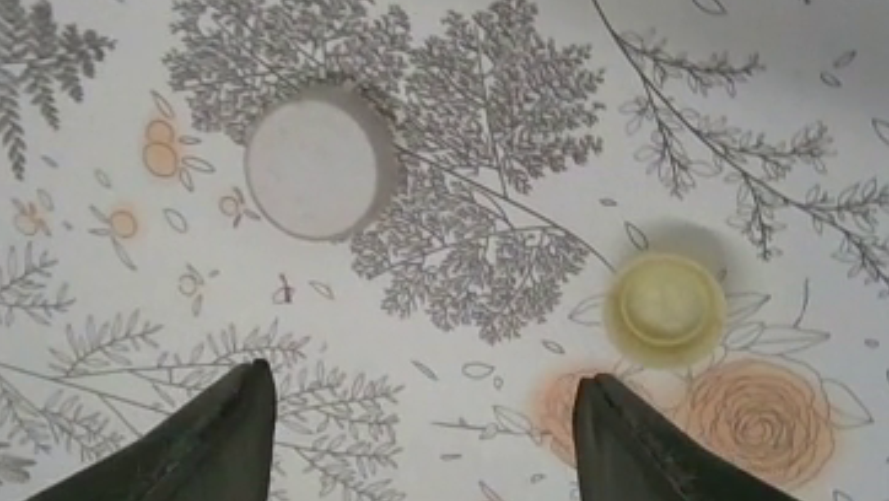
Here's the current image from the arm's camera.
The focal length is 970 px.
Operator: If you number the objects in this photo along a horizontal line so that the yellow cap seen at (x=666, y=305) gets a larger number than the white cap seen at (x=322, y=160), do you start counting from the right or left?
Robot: left
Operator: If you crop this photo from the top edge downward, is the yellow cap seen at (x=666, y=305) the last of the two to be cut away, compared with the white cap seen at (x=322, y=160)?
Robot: yes
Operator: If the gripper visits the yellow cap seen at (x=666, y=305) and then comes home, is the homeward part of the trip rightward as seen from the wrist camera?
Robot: no
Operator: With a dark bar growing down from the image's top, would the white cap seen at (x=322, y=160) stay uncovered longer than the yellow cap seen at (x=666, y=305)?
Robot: no
